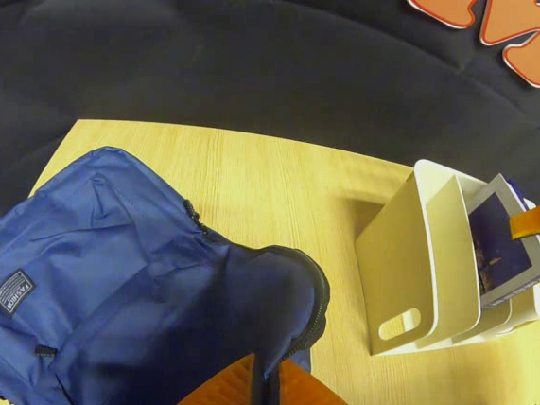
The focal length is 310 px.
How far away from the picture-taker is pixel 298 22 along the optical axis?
37.0cm

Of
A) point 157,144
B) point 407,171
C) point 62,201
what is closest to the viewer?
point 62,201

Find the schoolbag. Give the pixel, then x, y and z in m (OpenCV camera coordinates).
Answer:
[99, 272], at (-0.174, 0.076, 0.267)

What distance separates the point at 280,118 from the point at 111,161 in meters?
0.343

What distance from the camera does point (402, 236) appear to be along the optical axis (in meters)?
0.371

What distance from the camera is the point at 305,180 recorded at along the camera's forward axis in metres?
0.567

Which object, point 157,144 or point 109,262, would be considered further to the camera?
point 157,144

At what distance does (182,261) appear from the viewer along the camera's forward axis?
31.2cm

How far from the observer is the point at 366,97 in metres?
0.508

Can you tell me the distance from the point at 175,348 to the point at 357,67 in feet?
1.697

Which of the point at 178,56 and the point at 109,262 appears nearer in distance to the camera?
the point at 109,262

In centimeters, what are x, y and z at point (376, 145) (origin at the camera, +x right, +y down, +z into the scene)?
(23.5, -14.9, 63.4)

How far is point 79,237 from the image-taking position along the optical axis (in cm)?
27.0

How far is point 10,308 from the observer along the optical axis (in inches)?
7.74

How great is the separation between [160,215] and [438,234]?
0.386 m

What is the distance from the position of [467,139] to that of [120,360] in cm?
76.1

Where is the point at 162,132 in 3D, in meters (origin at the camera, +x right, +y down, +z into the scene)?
(-0.203, -0.156, 0.543)

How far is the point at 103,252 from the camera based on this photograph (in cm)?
27.7
